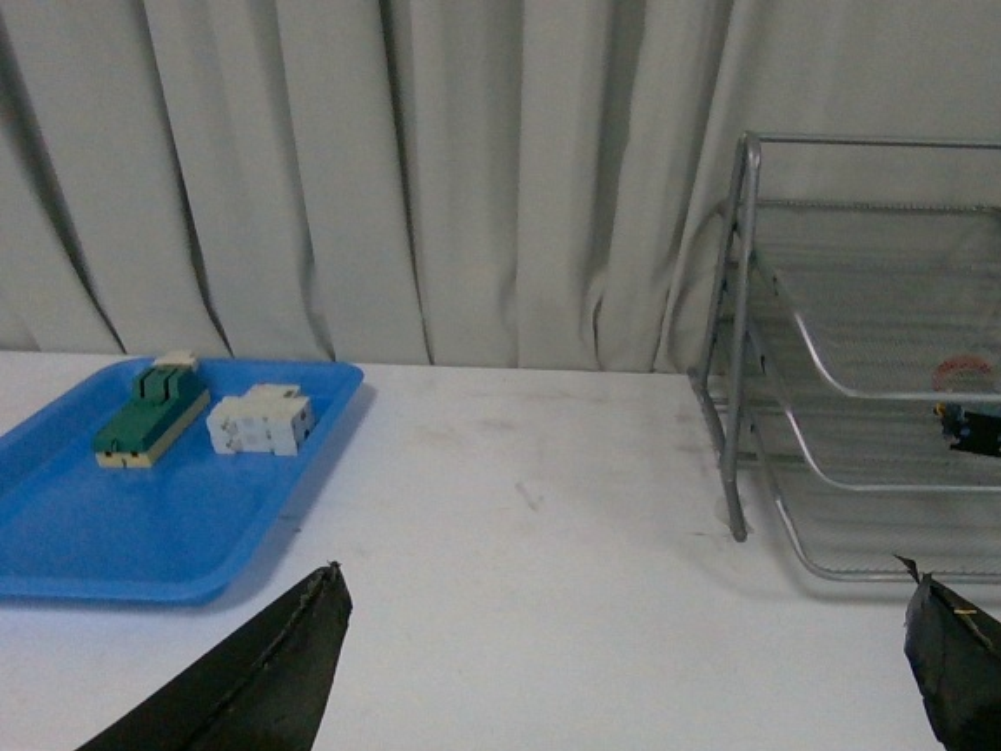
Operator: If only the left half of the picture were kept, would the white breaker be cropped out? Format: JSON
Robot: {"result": "no"}
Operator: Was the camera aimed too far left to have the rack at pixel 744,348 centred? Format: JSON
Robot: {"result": "yes"}
